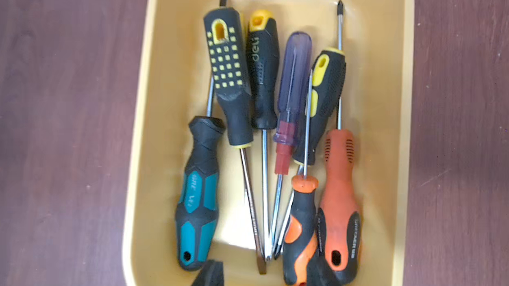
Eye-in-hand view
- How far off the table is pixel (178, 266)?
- about 2.7 cm
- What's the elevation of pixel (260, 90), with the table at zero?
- about 2.6 cm
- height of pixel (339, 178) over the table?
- about 2.9 cm
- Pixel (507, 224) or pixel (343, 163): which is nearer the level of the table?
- pixel (507, 224)
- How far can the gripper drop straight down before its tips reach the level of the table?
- about 13.2 cm
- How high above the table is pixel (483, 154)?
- about 0.0 cm
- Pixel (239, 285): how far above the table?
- about 1.8 cm
